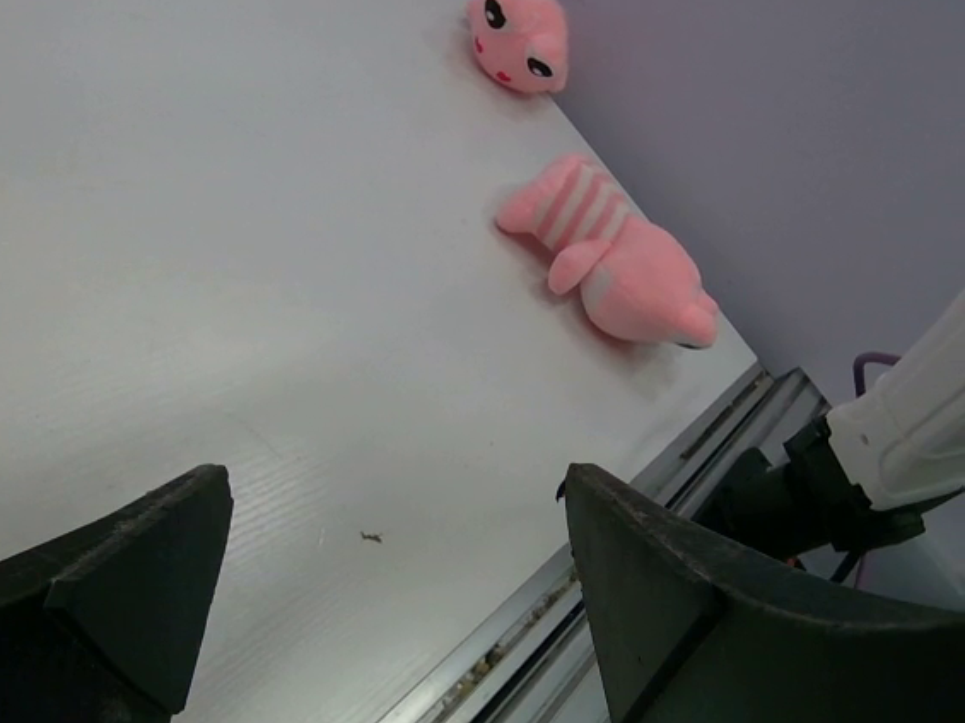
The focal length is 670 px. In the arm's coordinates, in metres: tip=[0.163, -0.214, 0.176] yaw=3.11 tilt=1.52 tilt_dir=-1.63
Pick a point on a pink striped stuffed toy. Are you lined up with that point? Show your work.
Pink striped stuffed toy: at (636, 279)
Going straight down, the gripper lands at: (194, 660)
Gap right in the picture ≈ 0.258 m
Gap up in the picture ≈ 0.297 m
Picture right, in the arm's axes = (cos(yaw), sin(yaw)) = (cos(3.11), sin(3.11)) = (-1.000, 0.032)
Picture up, in the arm's axes = (-sin(yaw), cos(yaw)) = (-0.032, -1.000)
Move = gap right × picture right + gap up × picture up = 0.258 × (-1.000, 0.032) + 0.297 × (-0.032, -1.000) = (-0.268, -0.289) m
New position = tip + move = (0.163, -0.214) + (-0.268, -0.289) = (-0.105, -0.503) m
Length of the move = √((-0.268)² + (-0.289)²) = 0.394 m
Lined up (within 0.02 m)? 0.394 ≥ 0.02, so no
